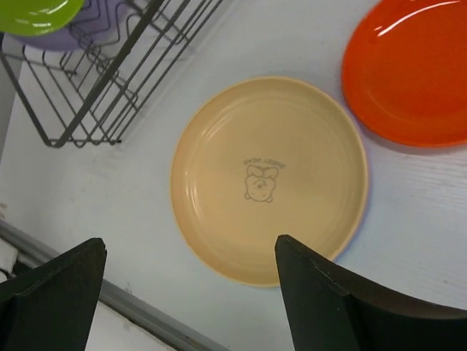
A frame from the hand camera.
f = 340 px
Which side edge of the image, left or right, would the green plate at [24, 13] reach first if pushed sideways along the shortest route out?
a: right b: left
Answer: b
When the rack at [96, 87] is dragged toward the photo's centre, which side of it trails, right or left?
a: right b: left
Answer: b
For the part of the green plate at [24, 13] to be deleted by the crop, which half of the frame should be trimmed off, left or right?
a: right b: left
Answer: b
